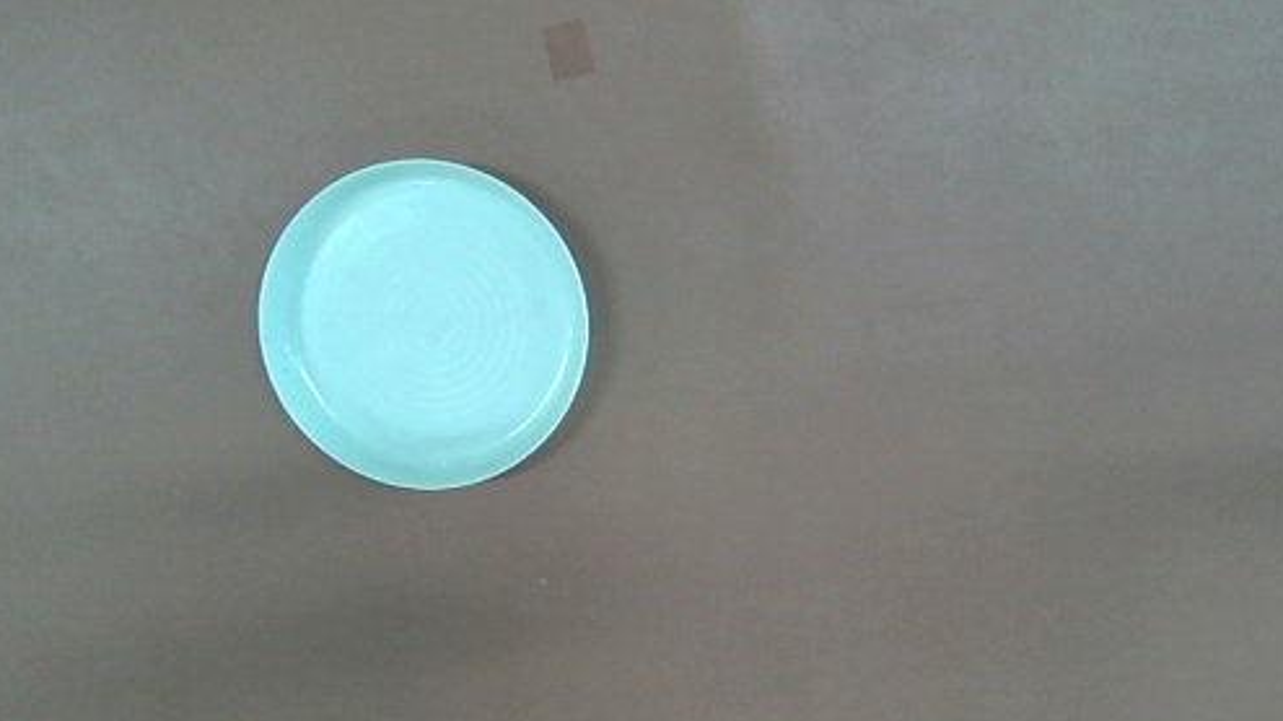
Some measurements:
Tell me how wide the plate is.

About 18.5 centimetres

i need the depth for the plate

About 57.1 centimetres

